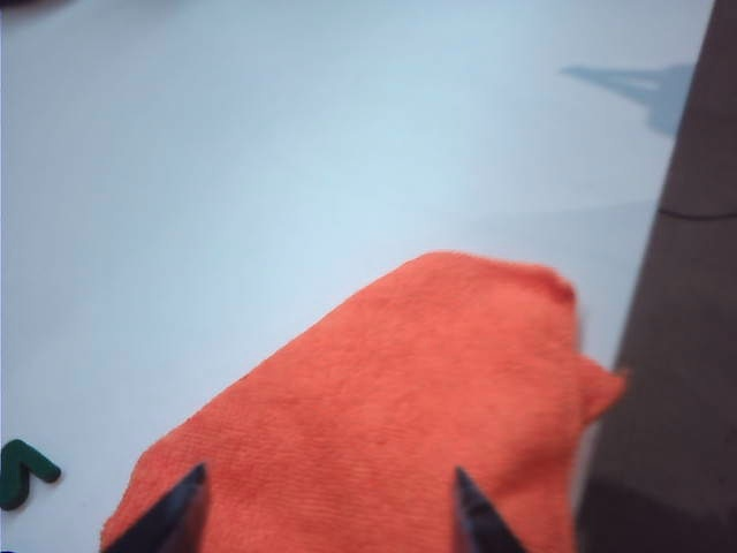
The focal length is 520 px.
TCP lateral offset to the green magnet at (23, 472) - 12 cm to the left
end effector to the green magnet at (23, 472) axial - 7 cm
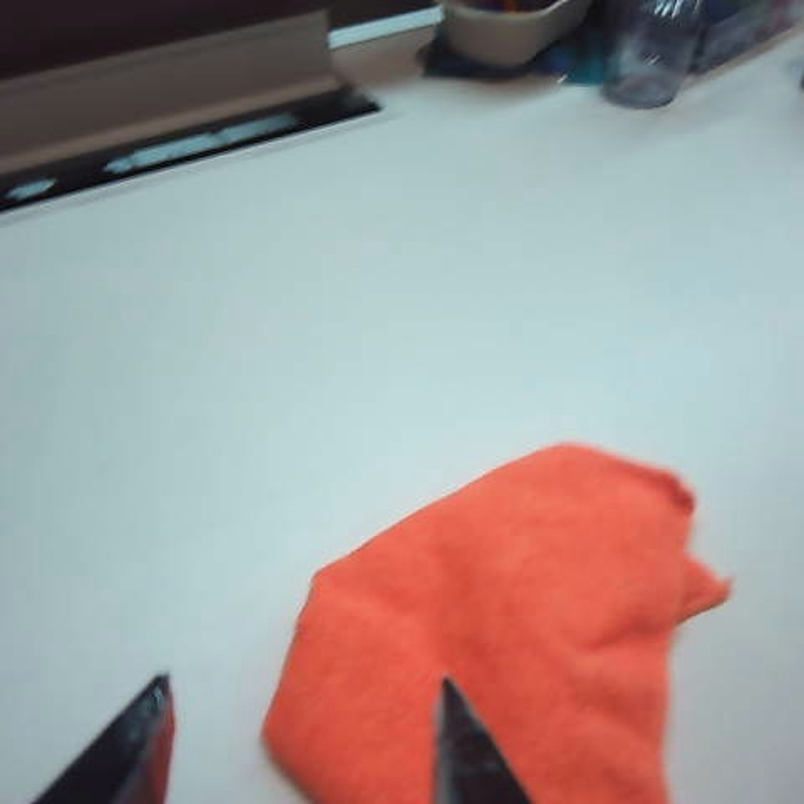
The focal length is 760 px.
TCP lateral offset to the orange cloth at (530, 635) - 7 cm to the right
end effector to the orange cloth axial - 15 cm
